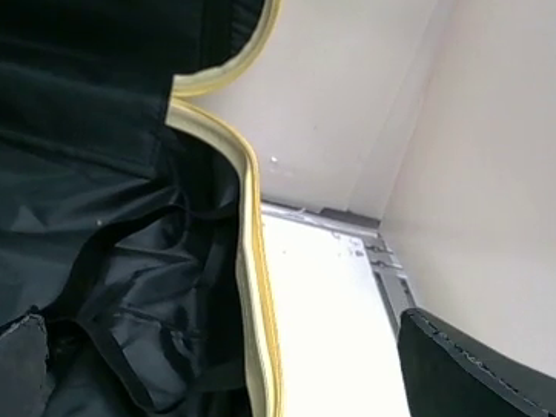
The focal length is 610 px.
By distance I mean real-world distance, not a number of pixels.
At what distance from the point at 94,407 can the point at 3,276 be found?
152 millimetres

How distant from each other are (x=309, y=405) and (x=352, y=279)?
188mm

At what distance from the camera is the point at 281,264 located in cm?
56.8

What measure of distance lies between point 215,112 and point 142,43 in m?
0.148

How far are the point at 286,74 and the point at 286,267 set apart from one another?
201mm

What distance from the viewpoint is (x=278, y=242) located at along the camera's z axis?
600mm

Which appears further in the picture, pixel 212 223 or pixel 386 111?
pixel 386 111

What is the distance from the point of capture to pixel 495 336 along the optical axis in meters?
0.474

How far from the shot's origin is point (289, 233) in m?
0.622

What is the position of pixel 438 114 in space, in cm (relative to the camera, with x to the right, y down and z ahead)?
(16.2, -9.5, 63.2)

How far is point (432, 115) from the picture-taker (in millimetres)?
645

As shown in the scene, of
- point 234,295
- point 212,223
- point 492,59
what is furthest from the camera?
point 492,59

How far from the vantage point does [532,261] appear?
45.0cm

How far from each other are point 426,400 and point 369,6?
0.538 m

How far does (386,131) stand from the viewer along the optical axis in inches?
26.39

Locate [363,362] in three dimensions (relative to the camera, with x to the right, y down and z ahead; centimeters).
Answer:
(6.7, 12.3, 48.0)

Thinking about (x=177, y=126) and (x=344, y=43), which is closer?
(x=177, y=126)

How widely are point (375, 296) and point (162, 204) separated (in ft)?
0.723

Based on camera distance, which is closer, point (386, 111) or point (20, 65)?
point (20, 65)

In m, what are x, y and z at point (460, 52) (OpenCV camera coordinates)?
(0.177, -0.151, 0.611)

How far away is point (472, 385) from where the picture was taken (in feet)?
0.332

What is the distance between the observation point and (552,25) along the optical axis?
48.1 centimetres

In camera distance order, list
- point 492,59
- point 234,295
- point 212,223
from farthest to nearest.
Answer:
point 492,59
point 212,223
point 234,295
